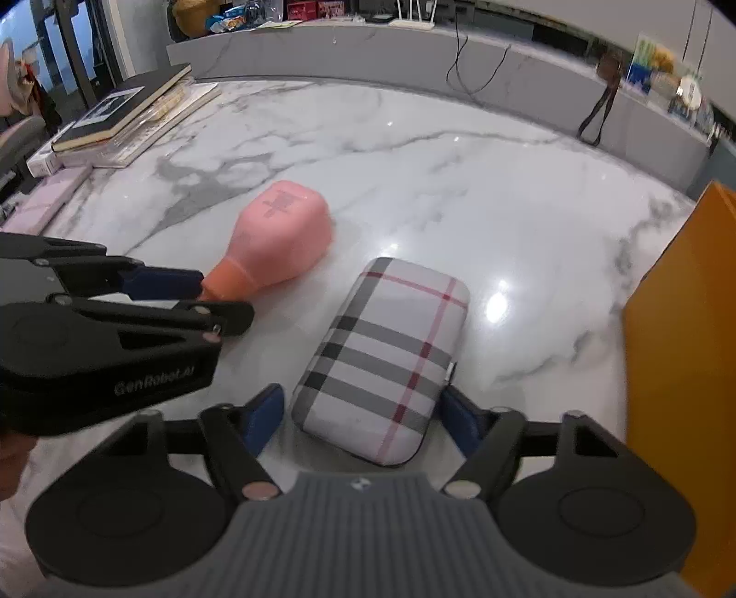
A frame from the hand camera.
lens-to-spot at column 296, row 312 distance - 19.7 cm
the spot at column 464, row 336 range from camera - 18.6 cm
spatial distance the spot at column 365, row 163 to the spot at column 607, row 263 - 21.9 cm
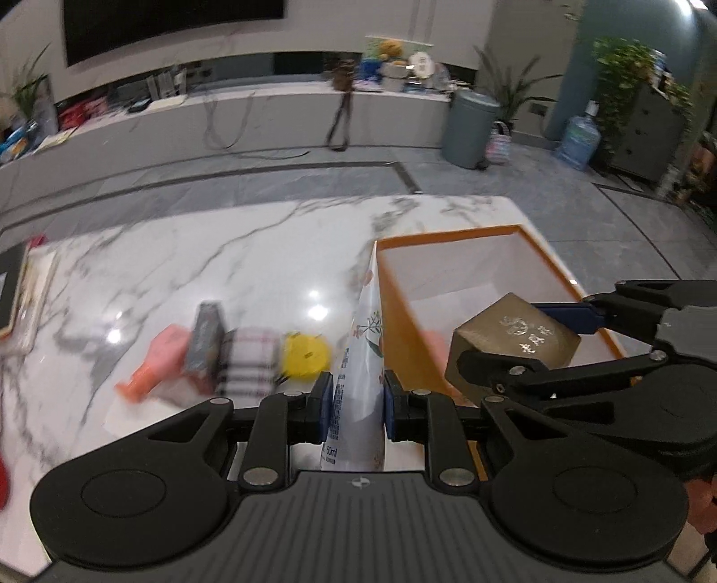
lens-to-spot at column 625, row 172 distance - 224.7 cm
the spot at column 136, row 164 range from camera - 137.0 cm
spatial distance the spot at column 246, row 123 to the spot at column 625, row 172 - 318.4 cm
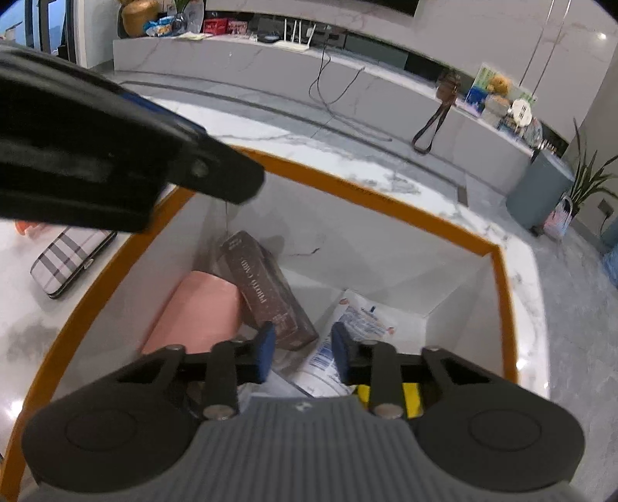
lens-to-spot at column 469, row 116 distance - 119.7 cm
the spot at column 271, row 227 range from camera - 23.9 cm
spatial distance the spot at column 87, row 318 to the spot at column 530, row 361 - 41.8 cm
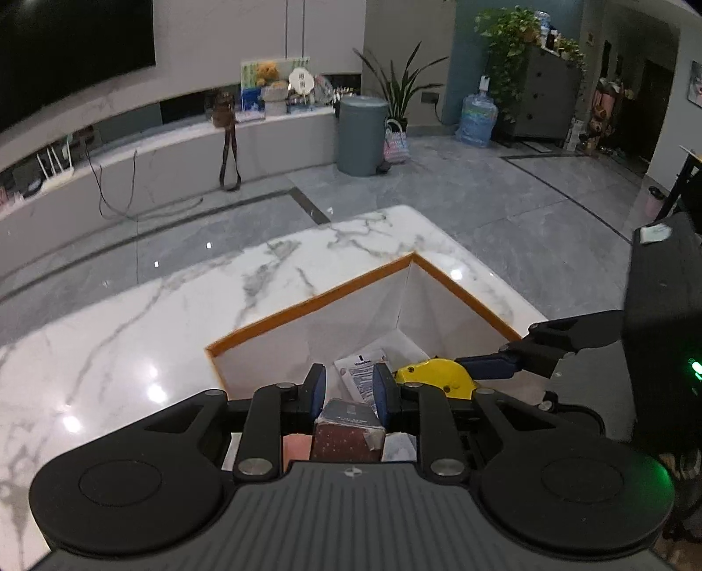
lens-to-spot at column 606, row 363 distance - 11.9 cm
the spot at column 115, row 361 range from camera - 32.8 cm
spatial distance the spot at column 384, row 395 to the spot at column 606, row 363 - 11.0 cm
